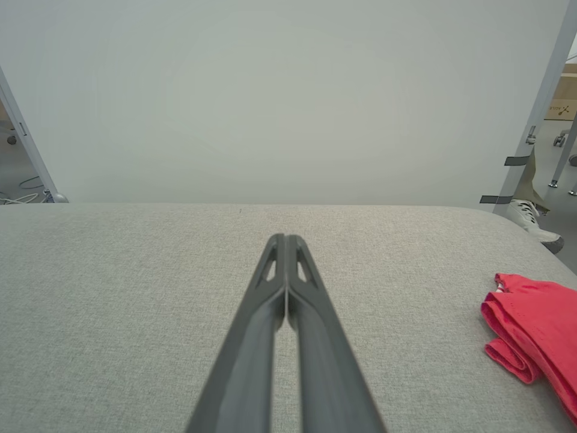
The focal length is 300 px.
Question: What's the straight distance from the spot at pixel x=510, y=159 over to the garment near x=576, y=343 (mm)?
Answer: ~501 mm.

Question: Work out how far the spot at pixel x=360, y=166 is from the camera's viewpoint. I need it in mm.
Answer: ~674 mm.

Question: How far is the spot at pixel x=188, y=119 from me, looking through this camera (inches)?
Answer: ~26.1 in.

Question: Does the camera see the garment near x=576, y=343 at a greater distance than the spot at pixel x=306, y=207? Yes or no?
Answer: No.

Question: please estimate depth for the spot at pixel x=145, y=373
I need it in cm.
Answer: ~25.1 cm.

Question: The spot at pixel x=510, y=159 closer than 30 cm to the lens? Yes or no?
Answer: No.

